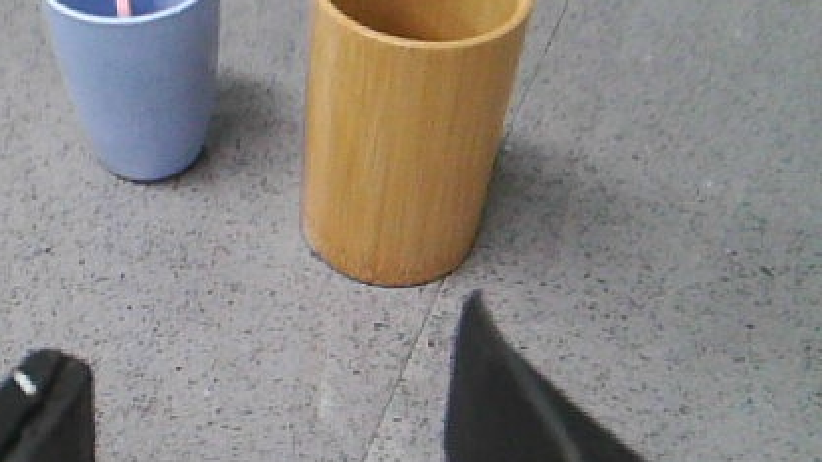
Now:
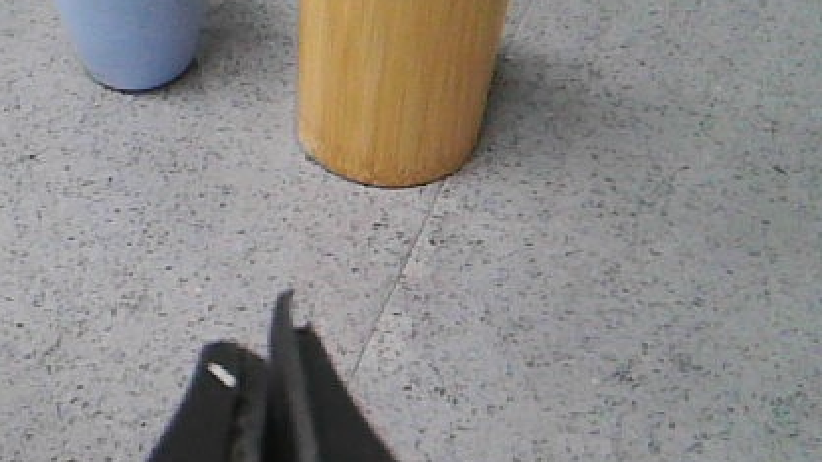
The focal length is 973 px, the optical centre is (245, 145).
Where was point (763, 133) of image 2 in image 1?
[751, 232]
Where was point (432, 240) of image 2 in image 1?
[431, 342]
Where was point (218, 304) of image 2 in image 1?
[226, 407]
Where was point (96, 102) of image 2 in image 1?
[109, 192]
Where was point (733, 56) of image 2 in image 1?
[724, 149]
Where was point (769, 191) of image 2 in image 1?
[754, 293]
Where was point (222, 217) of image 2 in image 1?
[230, 315]
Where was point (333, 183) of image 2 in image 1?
[337, 280]
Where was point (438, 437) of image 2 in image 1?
out of view
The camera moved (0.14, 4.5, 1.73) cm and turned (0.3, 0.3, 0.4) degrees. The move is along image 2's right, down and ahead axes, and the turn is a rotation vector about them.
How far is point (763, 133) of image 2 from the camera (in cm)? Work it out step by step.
Match in image 1: (751, 232)
Lens distortion: small
Corrected for the turn = (751, 232) rotated by (-0.3, -0.3, -0.4) degrees = (745, 233)
Parallax in y = 233 − 133 = 100 px
Pixels from centre = 233 − 145 = 88 px
Depth = (focal length × move down − pixels from centre × move ahead) ÷ parallax = (973 × 4.5 − 88 × 1.73) ÷ 100 = (4378.5 − 152.24) ÷ 100 = 4226.26 ÷ 100 = 42.3 cm
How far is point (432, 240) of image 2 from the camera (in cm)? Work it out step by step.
Match in image 1: (431, 342)
Lens distortion: small
Corrected for the turn = (431, 342) rotated by (-0.3, -0.3, -0.4) degrees = (427, 346)
Parallax in y = 346 − 240 = 106 px
Pixels from centre = 346 − 145 = 201 px
Depth = (focal length × move down − pixels from centre × move ahead) ÷ parallax = (973 × 4.5 − 201 × 1.73) ÷ 106 = (4378.5 − 347.73) ÷ 106 = 4030.77 ÷ 106 = 38.0 cm
